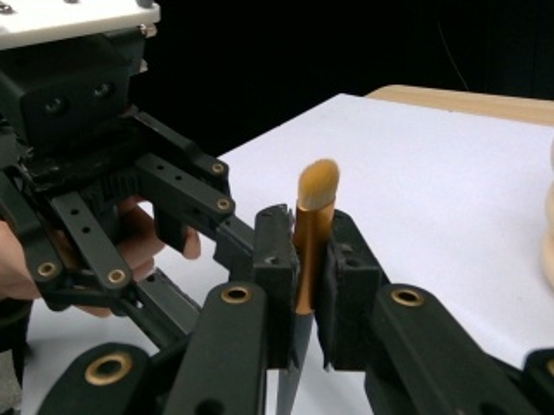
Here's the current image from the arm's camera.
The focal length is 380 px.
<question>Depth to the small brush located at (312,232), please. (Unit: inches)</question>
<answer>3in</answer>
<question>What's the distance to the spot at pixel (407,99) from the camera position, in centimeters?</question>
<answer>56cm</answer>
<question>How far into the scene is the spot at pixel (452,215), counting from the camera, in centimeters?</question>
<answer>30cm</answer>
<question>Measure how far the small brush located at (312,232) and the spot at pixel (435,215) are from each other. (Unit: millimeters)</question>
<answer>256mm</answer>
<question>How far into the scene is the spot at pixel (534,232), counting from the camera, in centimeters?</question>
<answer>26cm</answer>
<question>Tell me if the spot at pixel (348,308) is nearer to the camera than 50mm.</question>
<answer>no</answer>
